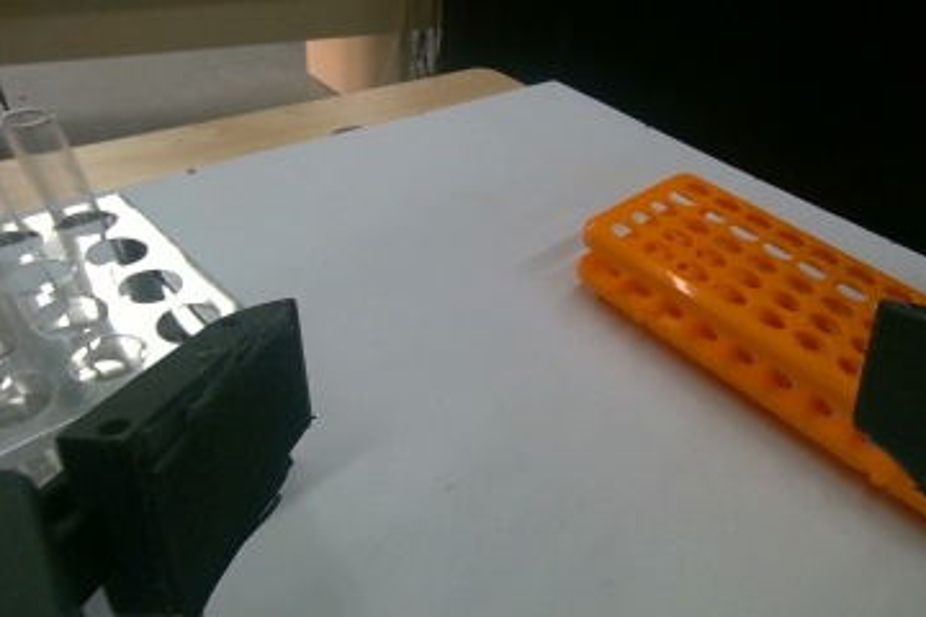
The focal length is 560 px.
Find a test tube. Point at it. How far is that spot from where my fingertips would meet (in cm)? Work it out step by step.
Where the fingertips would meet: at (571, 318), depth ≈ 11.2 cm
Test tube: at (32, 129), depth ≈ 17.9 cm
Forward = object depth - fingertip depth = 17.9 - 11.2 = 6.7 cm
Right of the fingertips ≈ -16.8 cm
Down from the fingertips ≈ -6.0 cm
Total distance = √(forward² + right² + down²) = √(6.7² + (-16.8)² + (-6.0)²) = 19.1 cm
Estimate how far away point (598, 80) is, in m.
1.305
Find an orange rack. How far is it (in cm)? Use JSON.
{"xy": [760, 299], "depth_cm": 28.9}
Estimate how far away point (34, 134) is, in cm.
18.0
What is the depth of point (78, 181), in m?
0.196
